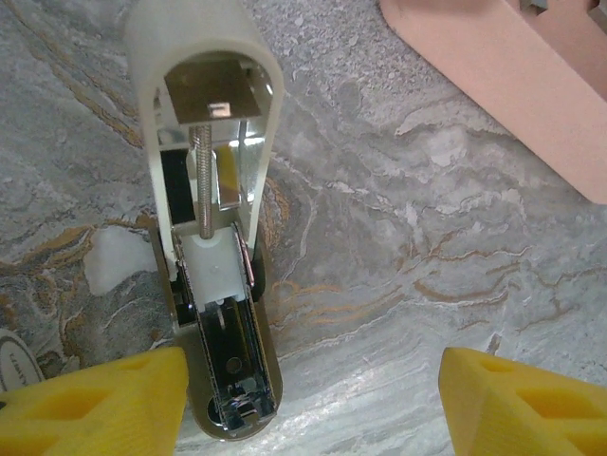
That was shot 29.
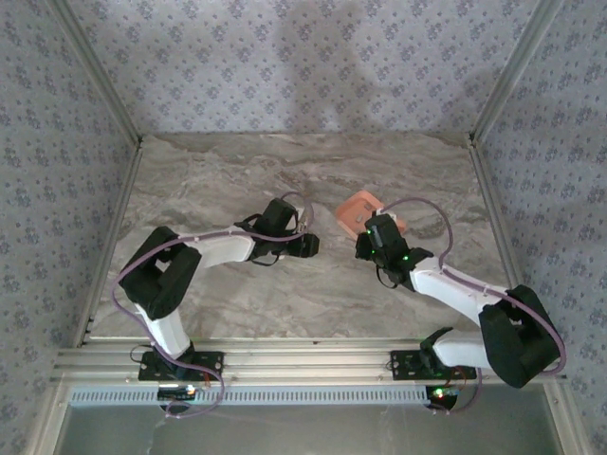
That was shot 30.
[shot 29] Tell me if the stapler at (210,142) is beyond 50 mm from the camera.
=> Yep.
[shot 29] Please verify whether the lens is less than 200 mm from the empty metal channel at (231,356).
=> Yep.
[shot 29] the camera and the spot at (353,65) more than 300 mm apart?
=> Nope.
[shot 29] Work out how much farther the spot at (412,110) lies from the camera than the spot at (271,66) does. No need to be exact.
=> 98 mm.
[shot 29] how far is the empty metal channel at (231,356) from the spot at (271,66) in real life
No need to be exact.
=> 76 mm.
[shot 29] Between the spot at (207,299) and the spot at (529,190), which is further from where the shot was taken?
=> The spot at (529,190).
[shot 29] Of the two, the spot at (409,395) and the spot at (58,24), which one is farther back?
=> The spot at (409,395).
